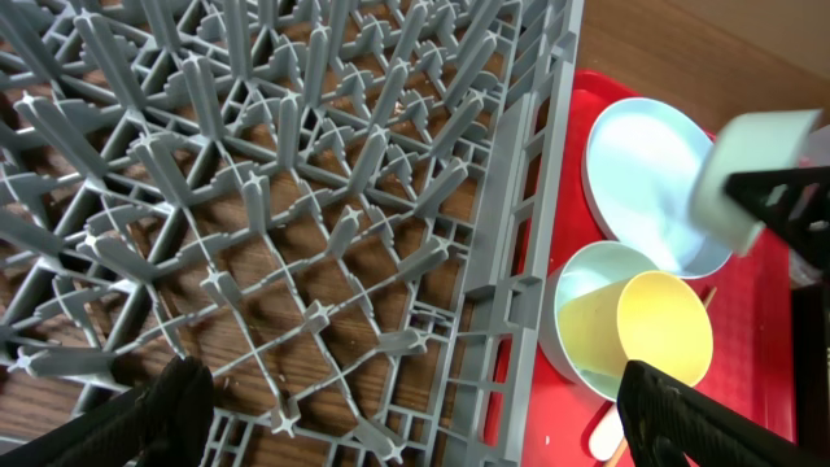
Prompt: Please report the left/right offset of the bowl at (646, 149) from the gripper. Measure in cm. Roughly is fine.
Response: 23 cm right

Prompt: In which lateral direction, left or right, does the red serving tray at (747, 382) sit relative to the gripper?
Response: right

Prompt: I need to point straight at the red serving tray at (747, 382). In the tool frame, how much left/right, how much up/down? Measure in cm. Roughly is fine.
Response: 31 cm right / 22 cm down

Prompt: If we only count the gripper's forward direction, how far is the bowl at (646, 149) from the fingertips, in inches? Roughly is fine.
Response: about 14 in

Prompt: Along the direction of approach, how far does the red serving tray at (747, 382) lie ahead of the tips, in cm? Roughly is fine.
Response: about 22 cm

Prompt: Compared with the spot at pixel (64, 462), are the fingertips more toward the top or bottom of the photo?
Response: top

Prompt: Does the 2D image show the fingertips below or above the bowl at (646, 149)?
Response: below

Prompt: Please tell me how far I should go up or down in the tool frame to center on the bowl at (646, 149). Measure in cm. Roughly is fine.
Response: 4 cm down

